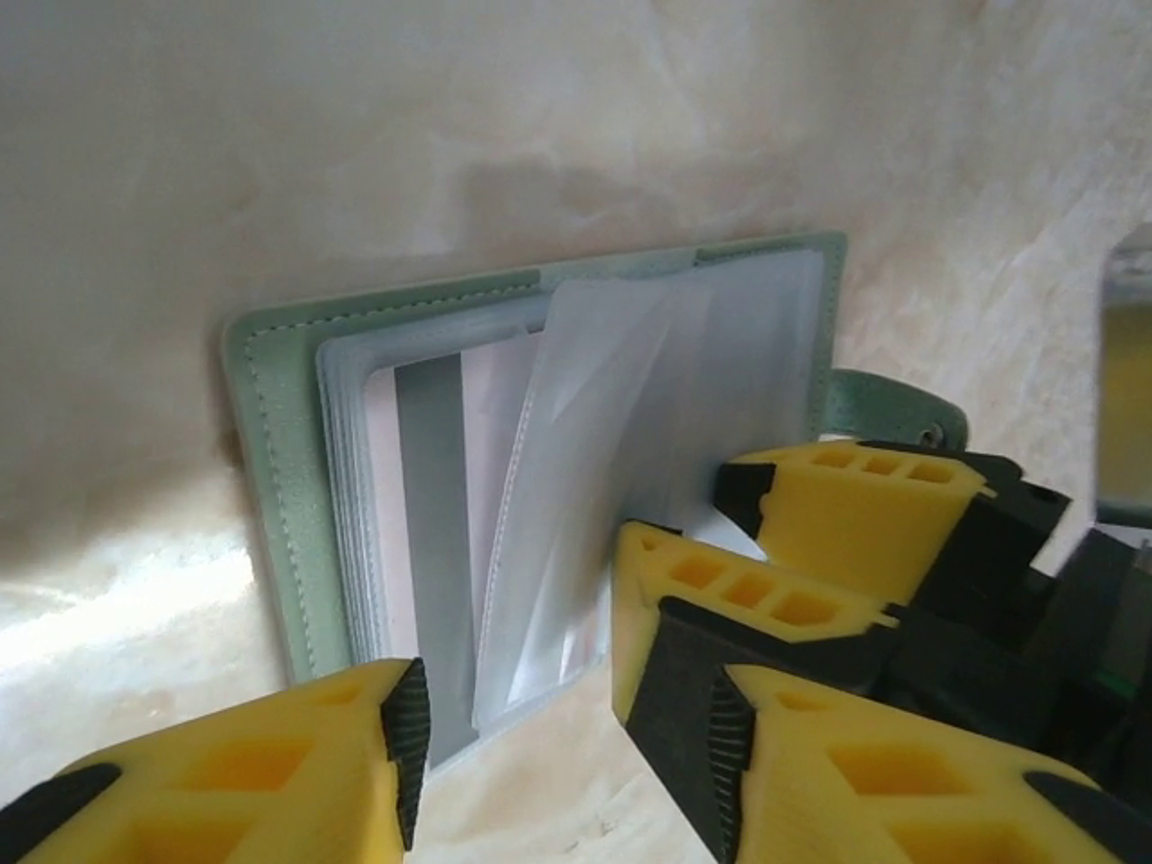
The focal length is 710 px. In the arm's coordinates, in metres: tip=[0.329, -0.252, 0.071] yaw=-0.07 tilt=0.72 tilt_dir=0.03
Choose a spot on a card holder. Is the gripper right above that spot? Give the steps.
Card holder: pixel (270, 450)
Going straight down, the gripper lands at: (385, 545)
Offset right in the image ≈ -0.017 m
Offset up in the image ≈ 0.023 m
Image right, in the arm's axes = (cos(yaw), sin(yaw)) = (cos(-0.07), sin(-0.07)) = (0.998, -0.070)
Image up, in the arm's axes = (-sin(yaw), cos(yaw)) = (0.070, 0.998)
Move = offset right × image right + offset up × image up = -0.017 × (0.998, -0.070) + 0.023 × (0.070, 0.998) = (-0.015, 0.024) m
Goal = tip + move = (0.329, -0.252) + (-0.015, 0.024) = (0.314, -0.228) m
Distance to move = √((-0.015)² + 0.024²) = 0.028 m
Lined up (within 0.02 m)? 0.028 ≥ 0.02, so no
